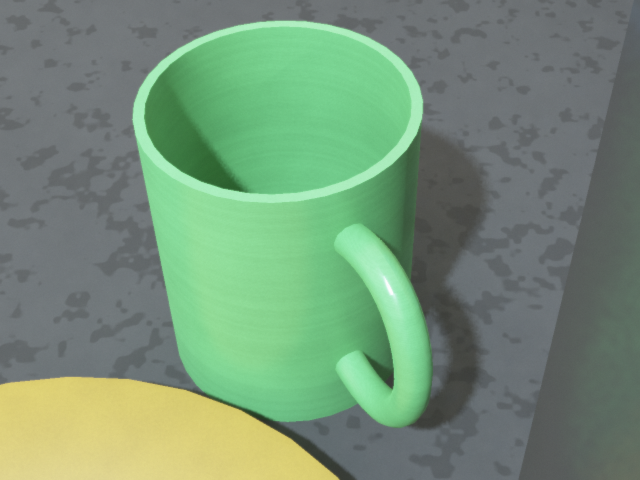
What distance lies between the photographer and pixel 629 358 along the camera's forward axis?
0.382 feet

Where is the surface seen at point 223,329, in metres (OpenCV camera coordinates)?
(-0.028, 0.026, 0.283)

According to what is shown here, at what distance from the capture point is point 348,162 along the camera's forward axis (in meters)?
0.324

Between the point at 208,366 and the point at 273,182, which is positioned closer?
the point at 208,366

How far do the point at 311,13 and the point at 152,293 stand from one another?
18.2 centimetres

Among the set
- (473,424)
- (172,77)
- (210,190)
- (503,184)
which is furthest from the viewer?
(503,184)

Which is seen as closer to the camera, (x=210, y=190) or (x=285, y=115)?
(x=210, y=190)

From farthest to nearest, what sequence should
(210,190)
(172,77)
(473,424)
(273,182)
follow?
(273,182), (473,424), (172,77), (210,190)

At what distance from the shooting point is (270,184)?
33.8 centimetres

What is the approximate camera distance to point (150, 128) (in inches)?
10.86

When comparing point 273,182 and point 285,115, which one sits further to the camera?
point 273,182

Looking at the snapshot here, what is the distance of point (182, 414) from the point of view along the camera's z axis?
295mm

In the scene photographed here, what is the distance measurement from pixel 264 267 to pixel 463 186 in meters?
0.145

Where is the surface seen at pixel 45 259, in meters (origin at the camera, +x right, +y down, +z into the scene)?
(-0.100, 0.007, 0.360)

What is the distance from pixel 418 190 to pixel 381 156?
75mm

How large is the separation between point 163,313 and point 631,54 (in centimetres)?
22.3

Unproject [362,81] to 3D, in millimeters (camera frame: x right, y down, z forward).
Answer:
(13, -47, 296)

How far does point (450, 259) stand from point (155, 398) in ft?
0.391

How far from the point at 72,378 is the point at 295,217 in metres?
0.104

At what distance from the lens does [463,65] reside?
1.431 ft

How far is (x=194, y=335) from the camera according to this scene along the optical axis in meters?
0.296

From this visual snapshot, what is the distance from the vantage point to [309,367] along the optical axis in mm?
290

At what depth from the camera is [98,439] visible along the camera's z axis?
0.292 metres
